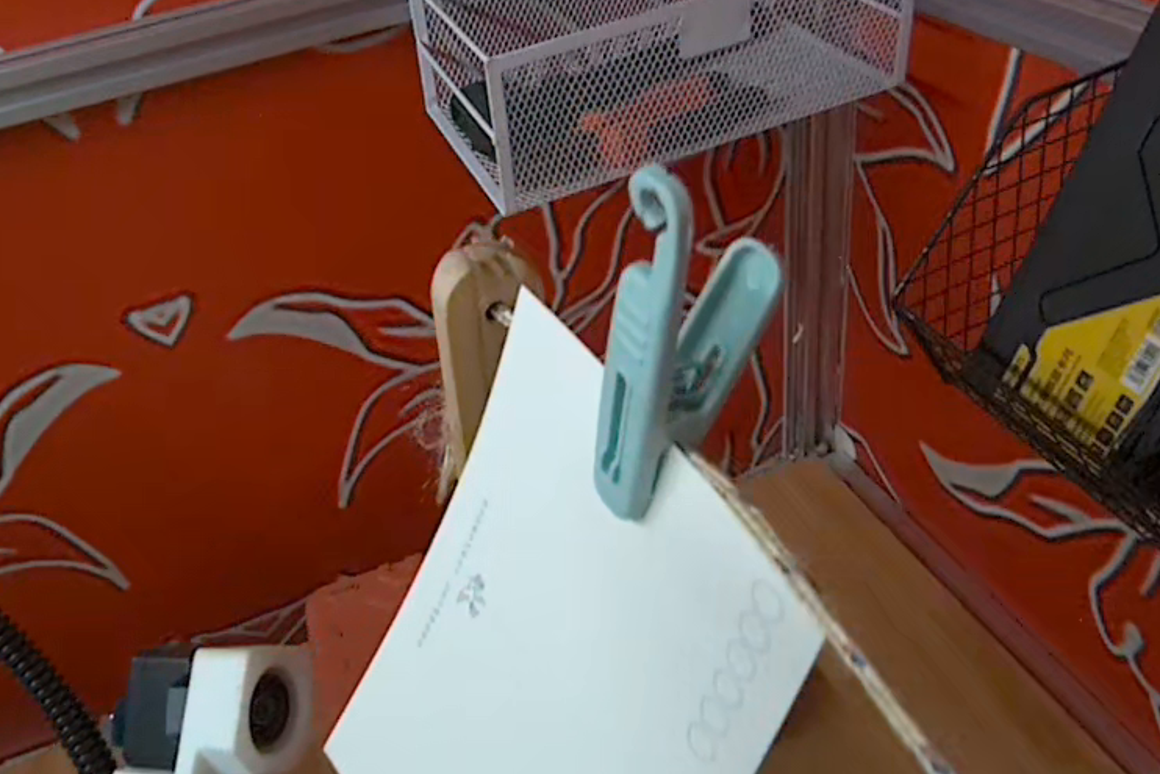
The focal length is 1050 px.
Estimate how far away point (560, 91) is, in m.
0.527
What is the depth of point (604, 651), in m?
0.223
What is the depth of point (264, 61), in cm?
63.2
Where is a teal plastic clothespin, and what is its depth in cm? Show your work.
Position in the image: (677, 366)
Endpoints: (610, 337), (748, 356)
Apparent span = √((748 - 610)² + (356 - 337)²) = 139 px
Physical span ≈ 2.5 cm
Depth = focal length · physical span / apparent span = 1050 · 2.5 / 139 = 18.9 cm
